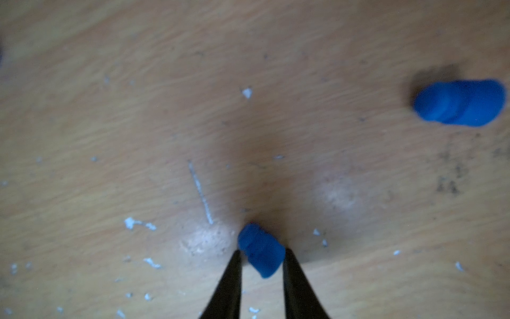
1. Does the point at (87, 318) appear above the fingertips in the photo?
No.
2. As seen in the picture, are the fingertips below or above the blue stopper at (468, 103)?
Below.
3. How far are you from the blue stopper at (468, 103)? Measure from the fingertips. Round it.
11 centimetres.
